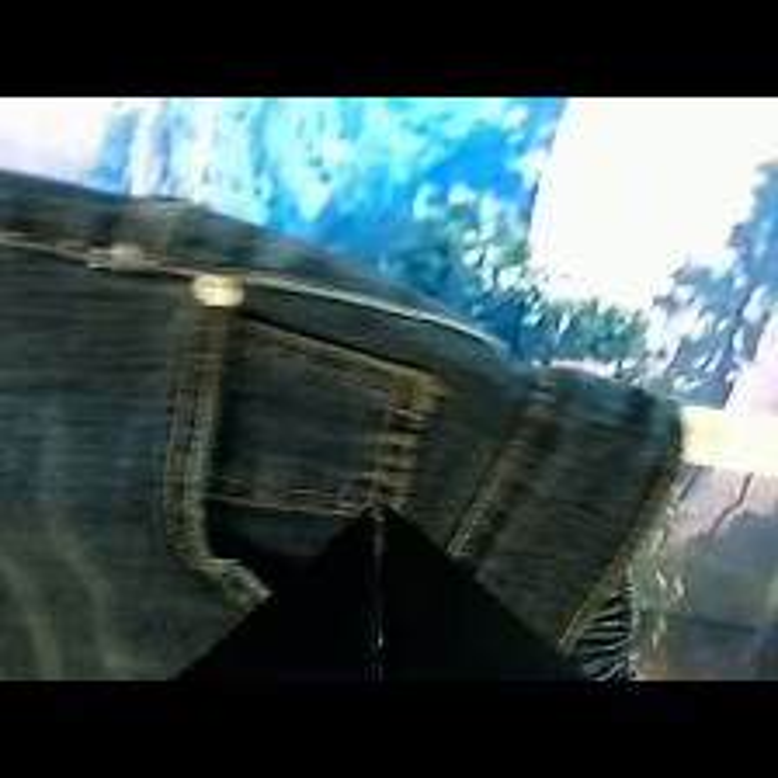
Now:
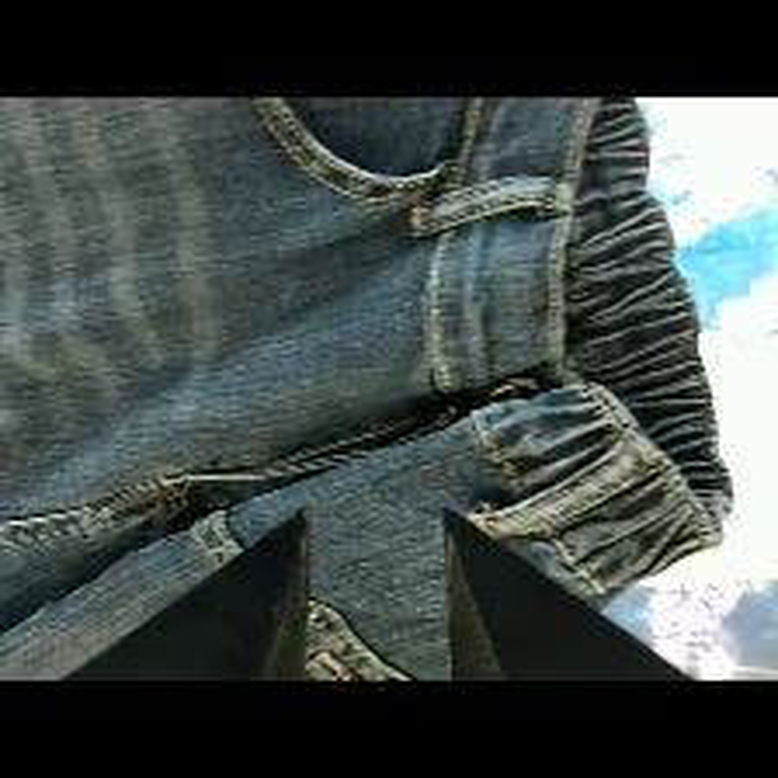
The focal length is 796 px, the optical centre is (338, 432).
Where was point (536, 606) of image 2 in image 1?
on the gripper
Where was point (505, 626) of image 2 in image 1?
on the gripper
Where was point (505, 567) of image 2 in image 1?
on the gripper
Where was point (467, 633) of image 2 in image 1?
on the gripper
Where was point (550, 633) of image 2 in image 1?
on the gripper
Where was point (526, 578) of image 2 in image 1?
on the gripper
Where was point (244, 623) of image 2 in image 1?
on the gripper
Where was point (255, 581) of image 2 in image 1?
on the gripper
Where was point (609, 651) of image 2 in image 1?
on the gripper
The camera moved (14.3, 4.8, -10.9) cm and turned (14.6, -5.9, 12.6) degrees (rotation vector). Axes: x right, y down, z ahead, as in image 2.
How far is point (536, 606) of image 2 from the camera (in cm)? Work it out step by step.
In image 1: it moves with the camera, so can't triangulate
Depth ≈ 12.2 cm
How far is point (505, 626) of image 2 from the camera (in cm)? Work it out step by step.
In image 1: it moves with the camera, so can't triangulate
Depth ≈ 11.8 cm
